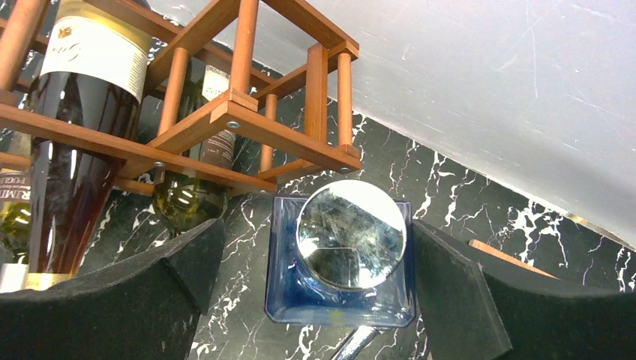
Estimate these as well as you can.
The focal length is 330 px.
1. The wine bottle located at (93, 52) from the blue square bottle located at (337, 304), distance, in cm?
Estimated: 28.6 centimetres.
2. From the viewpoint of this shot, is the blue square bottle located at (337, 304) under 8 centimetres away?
No.
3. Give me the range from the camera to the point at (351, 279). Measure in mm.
It's about 117 millimetres away.
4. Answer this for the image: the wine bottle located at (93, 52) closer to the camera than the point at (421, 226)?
No.
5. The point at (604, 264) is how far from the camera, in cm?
Its depth is about 40.8 centimetres.
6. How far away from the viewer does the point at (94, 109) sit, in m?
I'd estimate 0.268 metres.
